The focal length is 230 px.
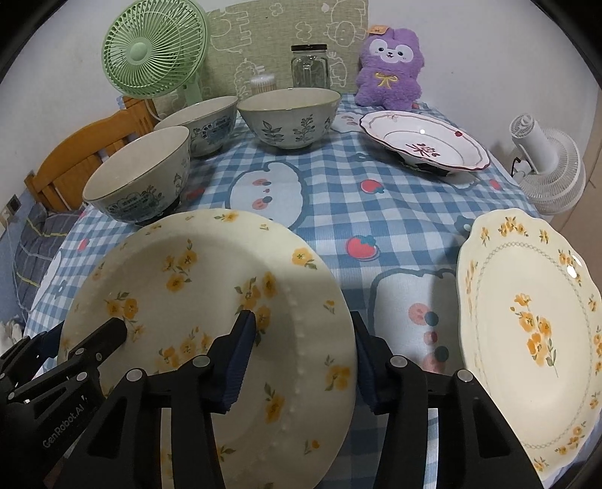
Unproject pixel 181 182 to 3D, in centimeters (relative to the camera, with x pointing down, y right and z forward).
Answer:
(-7.2, -11.0, 19.0)

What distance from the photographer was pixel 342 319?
101mm

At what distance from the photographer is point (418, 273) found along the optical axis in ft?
0.484

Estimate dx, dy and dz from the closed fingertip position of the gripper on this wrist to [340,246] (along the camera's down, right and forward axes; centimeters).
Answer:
(-4.6, 2.9, 3.9)

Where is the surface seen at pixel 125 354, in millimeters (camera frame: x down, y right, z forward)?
(67, -120, 117)

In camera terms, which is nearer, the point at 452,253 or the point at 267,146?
the point at 452,253

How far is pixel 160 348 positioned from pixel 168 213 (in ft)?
0.466

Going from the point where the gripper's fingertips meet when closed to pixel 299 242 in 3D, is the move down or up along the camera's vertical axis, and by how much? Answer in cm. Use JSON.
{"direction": "up", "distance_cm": 4.6}

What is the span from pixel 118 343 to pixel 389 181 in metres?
0.274

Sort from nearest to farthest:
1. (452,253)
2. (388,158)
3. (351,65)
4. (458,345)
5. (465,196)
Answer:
(458,345) → (452,253) → (465,196) → (388,158) → (351,65)

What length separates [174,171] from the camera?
0.554 ft

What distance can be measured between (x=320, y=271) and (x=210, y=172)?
216 mm

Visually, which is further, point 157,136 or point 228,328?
point 157,136

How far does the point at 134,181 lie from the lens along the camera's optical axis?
0.137m

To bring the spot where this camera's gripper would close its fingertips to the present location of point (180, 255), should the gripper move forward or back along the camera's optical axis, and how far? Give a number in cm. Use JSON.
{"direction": "forward", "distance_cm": 2.2}

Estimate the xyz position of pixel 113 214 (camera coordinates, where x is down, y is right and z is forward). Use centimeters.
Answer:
(-3.9, -16.6, 15.5)

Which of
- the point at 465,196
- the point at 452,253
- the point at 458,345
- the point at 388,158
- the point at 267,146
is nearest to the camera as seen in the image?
the point at 458,345

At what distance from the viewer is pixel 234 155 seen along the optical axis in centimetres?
27.9

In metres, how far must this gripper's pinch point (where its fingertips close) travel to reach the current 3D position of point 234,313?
0.040

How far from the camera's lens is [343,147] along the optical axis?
26.4 centimetres

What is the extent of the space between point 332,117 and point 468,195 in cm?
17.7

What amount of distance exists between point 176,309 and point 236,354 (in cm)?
8.1

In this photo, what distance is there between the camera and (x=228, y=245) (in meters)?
0.142

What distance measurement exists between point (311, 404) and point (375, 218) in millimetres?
149

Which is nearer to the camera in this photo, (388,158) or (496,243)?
(496,243)

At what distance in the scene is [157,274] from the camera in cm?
14.9

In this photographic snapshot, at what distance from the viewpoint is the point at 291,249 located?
0.423ft
